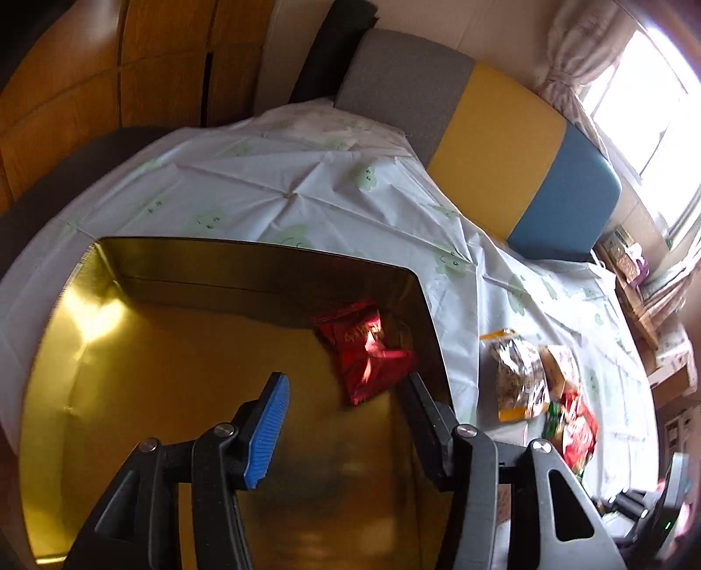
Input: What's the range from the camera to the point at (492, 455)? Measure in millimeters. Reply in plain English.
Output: The point at (492, 455) appears at a camera distance of 60 mm.
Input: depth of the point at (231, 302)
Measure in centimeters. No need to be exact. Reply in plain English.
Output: Along the camera's viewing axis, the point at (231, 302) is 20 cm out.
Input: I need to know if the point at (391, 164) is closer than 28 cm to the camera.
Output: nope
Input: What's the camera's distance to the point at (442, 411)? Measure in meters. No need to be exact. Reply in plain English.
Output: The point at (442, 411) lies at roughly 0.09 m from the camera.
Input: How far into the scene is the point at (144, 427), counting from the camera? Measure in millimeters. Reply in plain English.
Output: The point at (144, 427) has a depth from the camera of 132 mm.
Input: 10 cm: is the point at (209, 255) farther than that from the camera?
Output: yep
